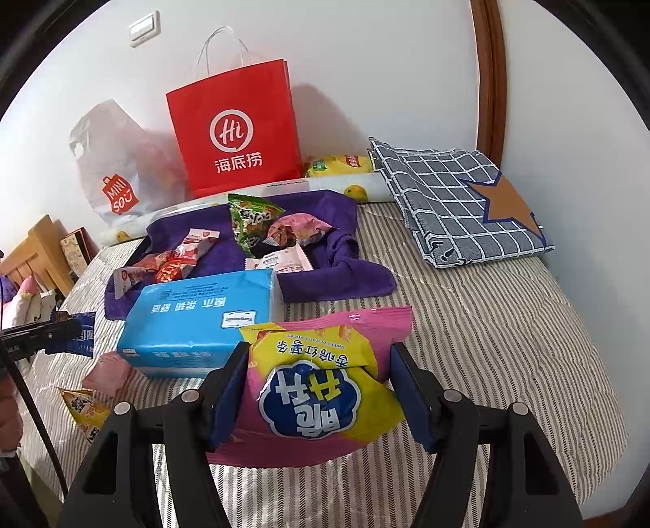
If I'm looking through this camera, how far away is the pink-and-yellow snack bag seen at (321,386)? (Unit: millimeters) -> The depth of the pink-and-yellow snack bag seen at (321,386) is 91 mm.
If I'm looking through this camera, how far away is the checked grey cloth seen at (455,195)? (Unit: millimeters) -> The depth of the checked grey cloth seen at (455,195) is 359 mm.
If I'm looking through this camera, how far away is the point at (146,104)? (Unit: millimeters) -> The depth of the point at (146,104) is 378 mm.
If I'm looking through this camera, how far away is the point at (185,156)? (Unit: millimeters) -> The depth of the point at (185,156) is 394 mm.
